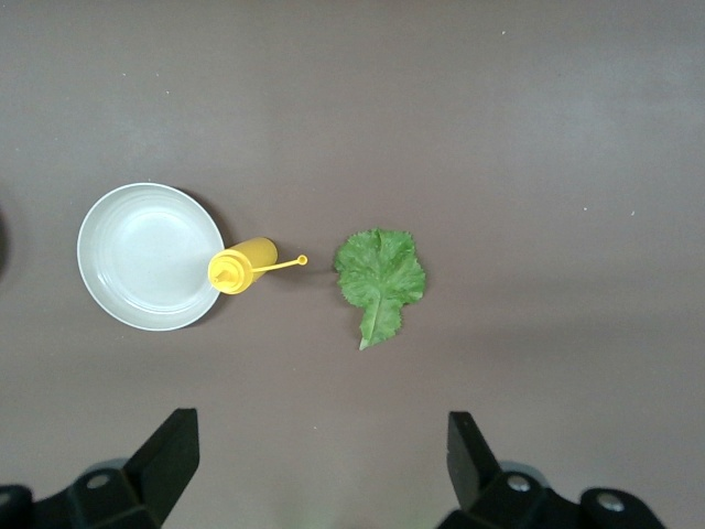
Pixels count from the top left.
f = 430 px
Which of the yellow sauce bottle at x=242, y=268 or the lettuce leaf would come nearer the other if slid leftward in the camera's view? the lettuce leaf
Starting at the yellow sauce bottle at x=242, y=268 and applying the offset to the lettuce leaf twice, on which side of the lettuce leaf do you land, right or left? right
